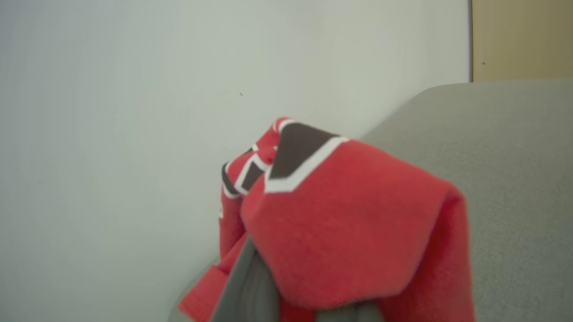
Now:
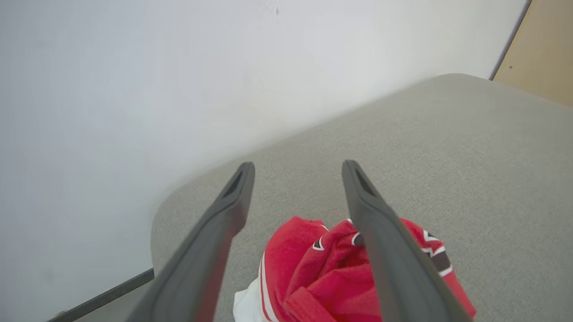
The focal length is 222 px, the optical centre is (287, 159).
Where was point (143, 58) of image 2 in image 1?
[116, 169]
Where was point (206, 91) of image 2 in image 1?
[182, 179]
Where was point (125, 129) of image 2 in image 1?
[116, 238]
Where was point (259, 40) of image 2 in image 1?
[216, 121]
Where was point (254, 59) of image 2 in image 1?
[217, 137]
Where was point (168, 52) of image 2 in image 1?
[136, 157]
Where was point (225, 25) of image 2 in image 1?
[181, 119]
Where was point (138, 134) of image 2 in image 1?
[129, 239]
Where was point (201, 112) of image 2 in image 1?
[184, 199]
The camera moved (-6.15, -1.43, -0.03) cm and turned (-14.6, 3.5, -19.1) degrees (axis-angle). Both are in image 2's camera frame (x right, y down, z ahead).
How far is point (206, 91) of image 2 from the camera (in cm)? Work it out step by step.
Match in image 1: (182, 179)
Lens distortion: small
Corrected for the turn = (182, 179) rotated by (14.6, -3.5, 19.1) degrees = (170, 82)
Shift in x = 170 − 206 = -36 px
Pixels from centre = 170 − 287 = -117 px
Depth = (focal length × move right − pixels from centre × move ahead) ÷ shift = (222 × (-6.15) − (-117) × (-0.03)) ÷ (-36) = (-1365.3 − 3.51) ÷ (-36) = -1368.81 ÷ (-36) = 38.0 cm
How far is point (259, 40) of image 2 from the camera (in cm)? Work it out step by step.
Match in image 1: (216, 121)
Lens distortion: small
Corrected for the turn = (216, 121) rotated by (14.6, -3.5, 19.1) degrees = (222, 31)
Shift in x = 222 − 259 = -37 px
Pixels from centre = 222 − 287 = -65 px
Depth = (focal length × move right − pixels from centre × move ahead) ÷ shift = (222 × (-6.15) − (-65) × (-0.03)) ÷ (-37) = (-1365.3 − 1.95) ÷ (-37) = -1367.25 ÷ (-37) = 37.0 cm
